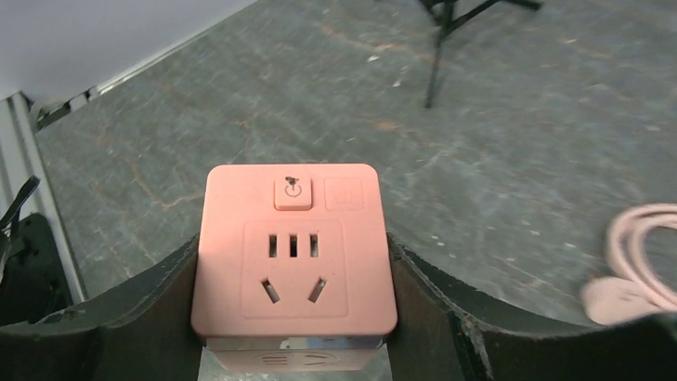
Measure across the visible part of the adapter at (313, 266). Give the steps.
Actual size ~ 5.7 cm
Opposite edges: (197, 268), (389, 266)
Size in pixels = sqrt((389 - 197)**2 + (268 - 266)**2) = 192 px
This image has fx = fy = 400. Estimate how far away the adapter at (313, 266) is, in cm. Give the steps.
Distance from the camera = focal length * actual size / size in pixels = 400 * 5.7 / 192 = 11.9 cm
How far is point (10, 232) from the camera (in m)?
0.409
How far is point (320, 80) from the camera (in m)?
0.455
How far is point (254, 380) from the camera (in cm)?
31.7
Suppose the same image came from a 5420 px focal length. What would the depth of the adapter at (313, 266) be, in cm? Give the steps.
Distance from the camera = focal length * actual size / size in pixels = 5420 * 5.7 / 192 = 160.9 cm
